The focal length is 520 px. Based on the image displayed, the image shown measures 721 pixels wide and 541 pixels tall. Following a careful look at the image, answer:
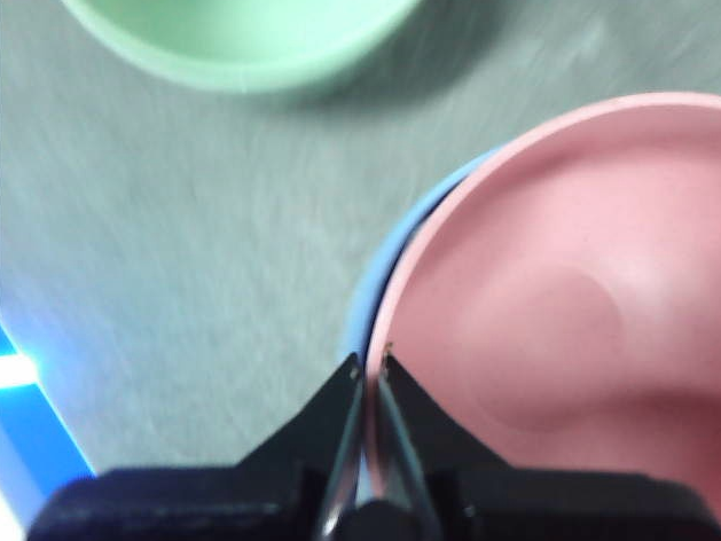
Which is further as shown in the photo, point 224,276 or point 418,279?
point 224,276

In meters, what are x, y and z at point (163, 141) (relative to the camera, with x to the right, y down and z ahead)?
(-0.091, -0.060, 0.242)

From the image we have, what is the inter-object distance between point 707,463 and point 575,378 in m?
0.043

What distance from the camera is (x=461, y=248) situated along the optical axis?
155 millimetres

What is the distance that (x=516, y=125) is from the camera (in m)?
0.238

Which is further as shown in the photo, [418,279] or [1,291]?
[1,291]

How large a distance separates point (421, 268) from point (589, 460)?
0.084m

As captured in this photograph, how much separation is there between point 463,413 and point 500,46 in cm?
17.0

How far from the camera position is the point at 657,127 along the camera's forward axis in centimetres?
12.9

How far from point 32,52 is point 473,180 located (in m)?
0.237

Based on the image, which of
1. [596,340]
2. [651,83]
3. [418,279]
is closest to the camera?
[418,279]

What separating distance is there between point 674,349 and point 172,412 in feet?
0.672

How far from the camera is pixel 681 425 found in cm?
16.0

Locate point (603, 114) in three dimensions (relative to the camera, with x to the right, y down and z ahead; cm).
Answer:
(5.5, -3.6, 11.7)

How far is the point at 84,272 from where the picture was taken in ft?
0.794

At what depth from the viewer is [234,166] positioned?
0.791 ft

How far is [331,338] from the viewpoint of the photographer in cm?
23.9

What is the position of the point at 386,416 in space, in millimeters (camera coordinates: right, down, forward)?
(5, 29, 102)

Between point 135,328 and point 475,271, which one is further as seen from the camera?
point 135,328

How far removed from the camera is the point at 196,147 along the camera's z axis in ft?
0.793

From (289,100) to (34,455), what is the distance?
7.91 inches

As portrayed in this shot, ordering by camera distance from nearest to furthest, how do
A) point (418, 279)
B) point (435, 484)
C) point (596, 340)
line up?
1. point (435, 484)
2. point (418, 279)
3. point (596, 340)

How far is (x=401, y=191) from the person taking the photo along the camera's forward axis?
0.239m
